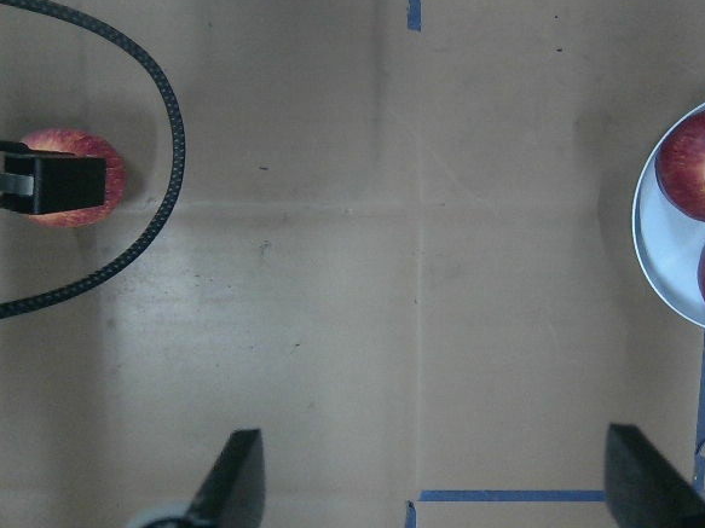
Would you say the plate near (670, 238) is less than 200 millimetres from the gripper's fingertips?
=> no
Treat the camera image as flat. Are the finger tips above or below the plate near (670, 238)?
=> below
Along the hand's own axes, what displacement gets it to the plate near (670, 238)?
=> 199 millimetres to the right, 31 millimetres up and 272 millimetres forward
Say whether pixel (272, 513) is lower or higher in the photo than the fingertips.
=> lower
